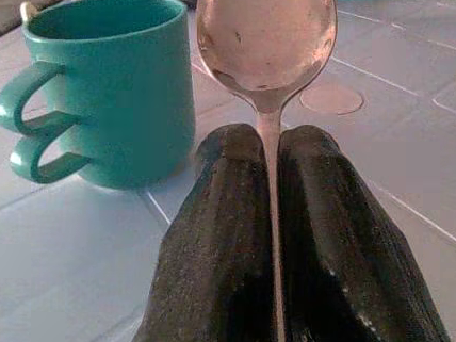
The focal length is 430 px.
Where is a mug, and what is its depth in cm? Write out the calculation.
Location: (112, 86)
Edge pixels: (0, 91), (192, 91)
Size in pixels = 192 − 0 = 192 px
Actual size ≈ 8.7 cm
Depth = focal length × actual size ÷ size in pixels = 430 × 8.7 ÷ 192 = 19.5 cm
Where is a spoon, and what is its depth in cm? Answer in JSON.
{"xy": [267, 7], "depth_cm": 12.4}
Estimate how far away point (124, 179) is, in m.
0.22
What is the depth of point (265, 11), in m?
0.12
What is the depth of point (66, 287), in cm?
18.5
